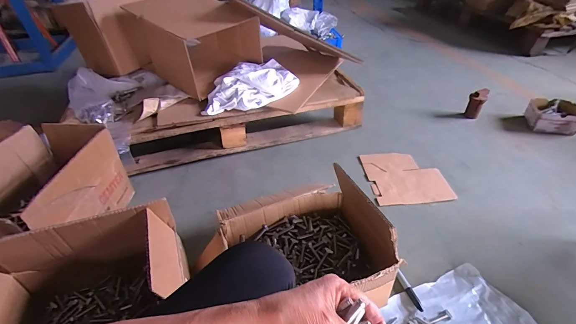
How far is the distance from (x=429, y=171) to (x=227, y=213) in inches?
29.28

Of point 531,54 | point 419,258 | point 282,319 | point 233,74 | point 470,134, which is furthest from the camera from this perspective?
point 531,54

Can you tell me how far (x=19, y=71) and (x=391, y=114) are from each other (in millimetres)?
1972

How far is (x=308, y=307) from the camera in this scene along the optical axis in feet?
0.91

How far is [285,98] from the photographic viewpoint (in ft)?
3.77

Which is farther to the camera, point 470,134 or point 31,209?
point 470,134

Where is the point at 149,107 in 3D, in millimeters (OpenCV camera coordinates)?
(-474, -186, 1038)

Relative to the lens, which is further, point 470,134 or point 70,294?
point 470,134

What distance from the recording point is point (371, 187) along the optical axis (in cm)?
105.3

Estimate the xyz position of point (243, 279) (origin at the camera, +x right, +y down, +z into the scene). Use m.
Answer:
(-0.054, 0.142, 0.368)

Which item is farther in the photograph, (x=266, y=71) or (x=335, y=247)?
(x=266, y=71)

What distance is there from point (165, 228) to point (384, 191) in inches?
27.32

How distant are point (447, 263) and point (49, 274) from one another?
958 millimetres

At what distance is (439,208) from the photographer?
96.2cm

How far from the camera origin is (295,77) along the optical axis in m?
1.22

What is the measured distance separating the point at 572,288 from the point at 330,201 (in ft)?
2.05

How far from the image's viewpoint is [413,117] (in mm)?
1383

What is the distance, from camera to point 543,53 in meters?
1.98

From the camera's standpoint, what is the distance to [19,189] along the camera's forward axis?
87.4 centimetres

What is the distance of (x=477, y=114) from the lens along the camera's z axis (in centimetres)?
136.9

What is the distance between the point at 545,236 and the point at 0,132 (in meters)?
1.80

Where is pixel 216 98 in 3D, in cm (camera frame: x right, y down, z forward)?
(-25.7, -22.9, 108.9)

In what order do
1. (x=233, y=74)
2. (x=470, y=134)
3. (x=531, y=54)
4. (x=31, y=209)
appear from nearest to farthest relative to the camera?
(x=31, y=209) → (x=233, y=74) → (x=470, y=134) → (x=531, y=54)
